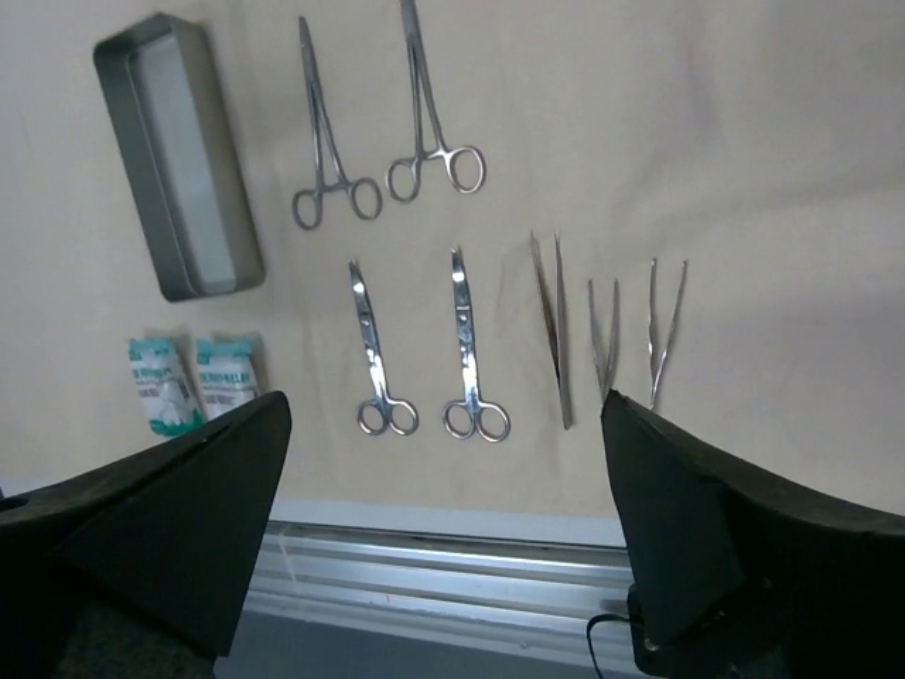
| the silver instrument at (419,74) side-to-side offset from the gripper axis (cm; positive means right) | -2.5 |
| the grey metal tray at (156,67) side-to-side offset from the gripper axis (cm; positive means right) | -23.7 |
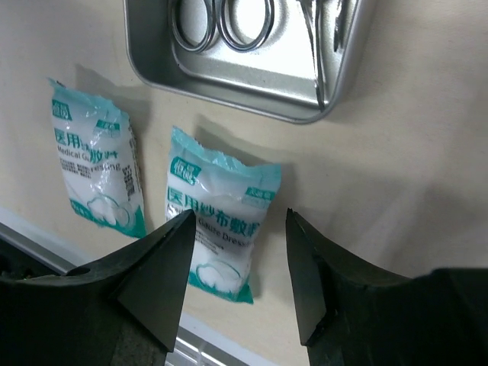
| the tray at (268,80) side-to-side offset from the gripper axis (cm; count right as positive) | +1.3 |
| the packet at (229,194) side-to-side offset from the gripper axis (cm; use signs: + is right) | -0.4 |
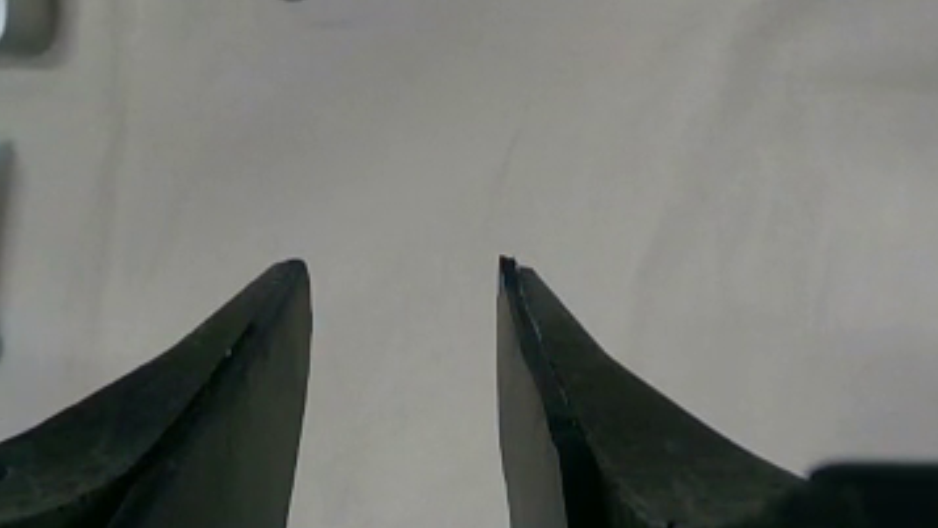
| the grey metal tray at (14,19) side-to-side offset from the gripper axis (cm; positive means right) | -16.6 |
